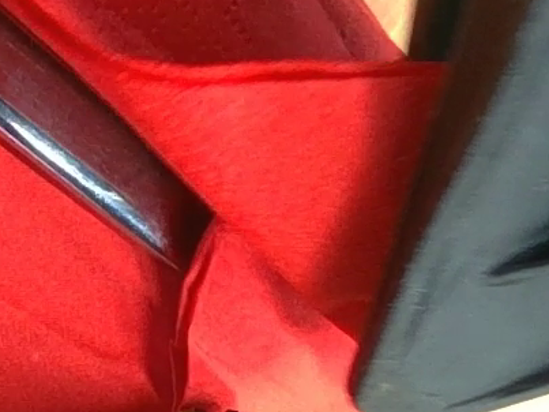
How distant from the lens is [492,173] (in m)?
0.090

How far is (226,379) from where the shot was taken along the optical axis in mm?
146

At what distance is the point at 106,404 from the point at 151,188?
34mm

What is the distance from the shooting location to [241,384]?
5.84 inches

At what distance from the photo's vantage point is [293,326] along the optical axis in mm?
151

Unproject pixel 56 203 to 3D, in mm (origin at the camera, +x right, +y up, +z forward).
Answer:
(-30, 0, 122)

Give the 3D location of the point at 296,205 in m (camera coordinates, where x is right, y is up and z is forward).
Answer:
(0.003, 0.000, 0.111)

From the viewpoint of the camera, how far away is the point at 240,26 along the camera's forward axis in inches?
4.98

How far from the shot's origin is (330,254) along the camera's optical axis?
0.116 meters

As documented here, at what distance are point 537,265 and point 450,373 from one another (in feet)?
0.075

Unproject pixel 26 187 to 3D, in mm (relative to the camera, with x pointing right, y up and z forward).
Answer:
(-33, 2, 119)

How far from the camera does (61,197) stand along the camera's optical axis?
4.82 inches

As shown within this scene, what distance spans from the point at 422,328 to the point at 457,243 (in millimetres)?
15

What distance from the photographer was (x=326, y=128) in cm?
10.3

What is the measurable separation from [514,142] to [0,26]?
0.212 ft

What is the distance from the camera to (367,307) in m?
0.125
